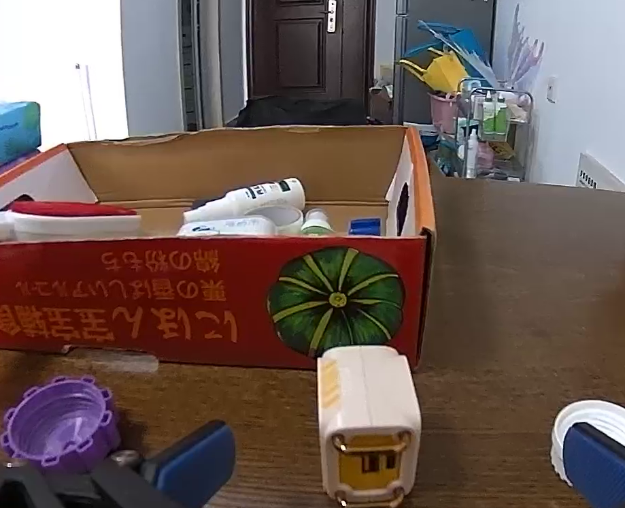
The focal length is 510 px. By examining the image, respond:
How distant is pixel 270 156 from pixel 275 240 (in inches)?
9.11

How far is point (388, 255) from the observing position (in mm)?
201

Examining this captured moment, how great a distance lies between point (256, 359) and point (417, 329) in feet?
0.25

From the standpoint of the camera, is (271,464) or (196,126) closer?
(271,464)

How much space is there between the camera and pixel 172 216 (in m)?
0.43

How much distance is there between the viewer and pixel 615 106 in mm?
1044

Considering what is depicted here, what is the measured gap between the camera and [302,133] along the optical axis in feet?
1.34

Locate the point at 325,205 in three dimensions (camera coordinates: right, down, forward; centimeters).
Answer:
(1.0, -4.1, 42.9)

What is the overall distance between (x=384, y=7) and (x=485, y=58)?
206.5 cm

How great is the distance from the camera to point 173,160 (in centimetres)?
43.5

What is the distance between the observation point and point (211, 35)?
3703 mm

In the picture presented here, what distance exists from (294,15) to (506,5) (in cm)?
246.3

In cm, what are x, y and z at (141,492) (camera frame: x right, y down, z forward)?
(-3.0, 3.8, 7.4)

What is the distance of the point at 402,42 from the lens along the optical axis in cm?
268.4

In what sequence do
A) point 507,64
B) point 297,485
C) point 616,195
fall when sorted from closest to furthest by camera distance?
point 297,485, point 616,195, point 507,64

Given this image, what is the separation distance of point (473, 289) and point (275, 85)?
14.896 ft

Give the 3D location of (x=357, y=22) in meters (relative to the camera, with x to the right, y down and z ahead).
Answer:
(0.325, -2.071, 4.186)

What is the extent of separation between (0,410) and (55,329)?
54 mm

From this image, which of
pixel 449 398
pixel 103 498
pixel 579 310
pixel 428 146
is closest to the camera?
pixel 103 498

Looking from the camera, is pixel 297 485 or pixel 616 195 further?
pixel 616 195

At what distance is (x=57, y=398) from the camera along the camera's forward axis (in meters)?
0.20

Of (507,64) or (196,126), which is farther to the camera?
(196,126)

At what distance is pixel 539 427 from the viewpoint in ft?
0.62
